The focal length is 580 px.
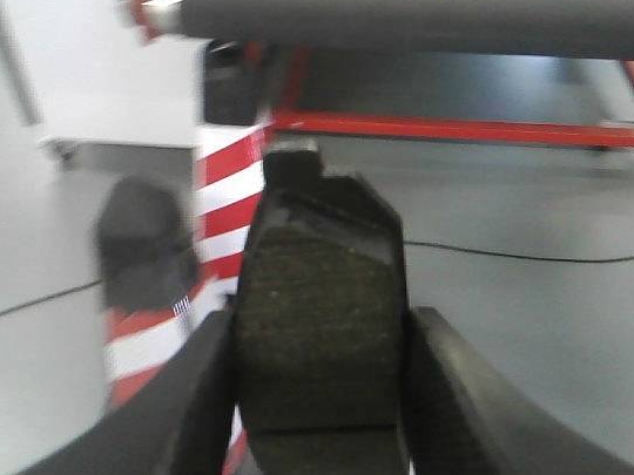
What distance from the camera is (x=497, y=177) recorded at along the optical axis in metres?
1.779

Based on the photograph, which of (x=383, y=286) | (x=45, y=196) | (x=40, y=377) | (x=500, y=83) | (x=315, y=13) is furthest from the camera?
(x=500, y=83)

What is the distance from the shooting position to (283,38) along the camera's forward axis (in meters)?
0.864

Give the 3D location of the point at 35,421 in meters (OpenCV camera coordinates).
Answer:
(-0.578, 0.378, 1.231)

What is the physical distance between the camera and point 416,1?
0.813 metres

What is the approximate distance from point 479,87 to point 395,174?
56.9 centimetres

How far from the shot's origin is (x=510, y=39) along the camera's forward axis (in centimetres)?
82.2

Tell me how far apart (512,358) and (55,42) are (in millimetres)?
1375

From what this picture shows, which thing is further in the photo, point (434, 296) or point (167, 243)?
point (434, 296)

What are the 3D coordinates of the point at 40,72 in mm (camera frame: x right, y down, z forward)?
(-749, -449, 1564)

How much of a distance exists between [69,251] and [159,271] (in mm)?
926

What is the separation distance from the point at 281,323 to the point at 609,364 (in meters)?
1.426

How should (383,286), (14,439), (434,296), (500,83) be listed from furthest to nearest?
(500,83) > (434,296) > (14,439) > (383,286)

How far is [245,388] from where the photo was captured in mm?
119

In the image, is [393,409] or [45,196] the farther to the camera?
[45,196]

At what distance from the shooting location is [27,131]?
1914 millimetres

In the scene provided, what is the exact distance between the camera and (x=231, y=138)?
1082 mm

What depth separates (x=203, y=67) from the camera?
3.257 feet

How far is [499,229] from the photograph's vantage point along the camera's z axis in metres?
1.632

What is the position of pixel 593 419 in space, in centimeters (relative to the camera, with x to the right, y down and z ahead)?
(58.4, 38.4, 125.3)

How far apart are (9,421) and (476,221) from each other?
1.239m

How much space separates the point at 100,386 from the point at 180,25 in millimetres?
810
